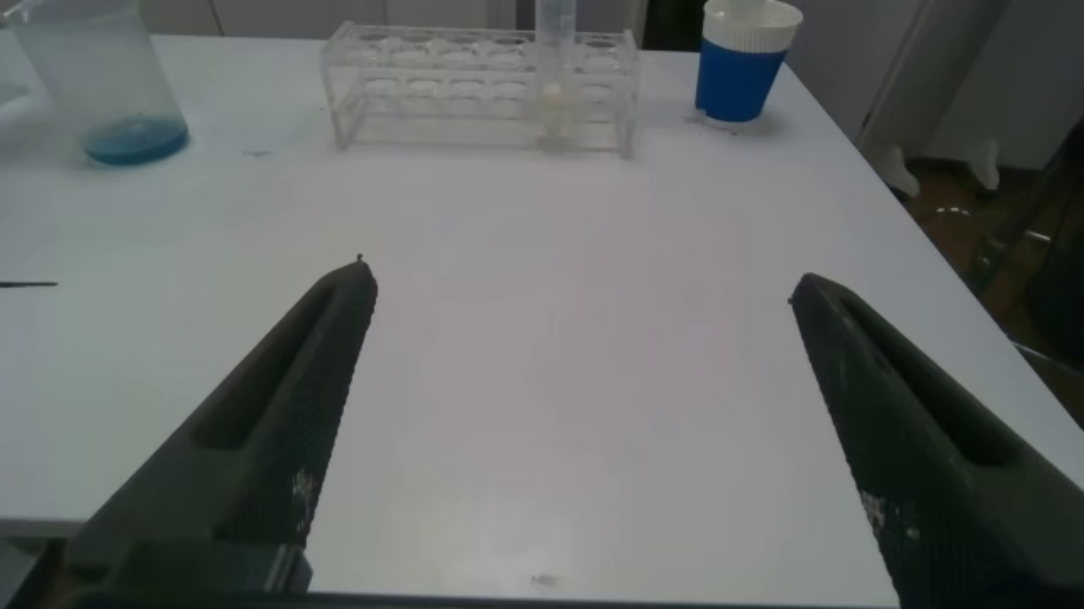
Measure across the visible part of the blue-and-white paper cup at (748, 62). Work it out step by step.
Physical size ≈ 6.4 cm
Edges: (700, 58), (779, 66)
Apparent size = √((779 - 700)² + (66 - 58)²) = 79 px
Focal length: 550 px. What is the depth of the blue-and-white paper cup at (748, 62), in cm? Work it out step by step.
Depth = focal length · physical size / apparent size = 550 · 6.4 / 79 = 44.6 cm
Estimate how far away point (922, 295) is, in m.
0.333
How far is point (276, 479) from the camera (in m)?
0.077
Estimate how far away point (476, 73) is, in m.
0.416
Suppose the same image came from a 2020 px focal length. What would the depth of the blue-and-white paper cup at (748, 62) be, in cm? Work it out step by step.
Depth = focal length · physical size / apparent size = 2020 · 6.4 / 79 = 163.6 cm
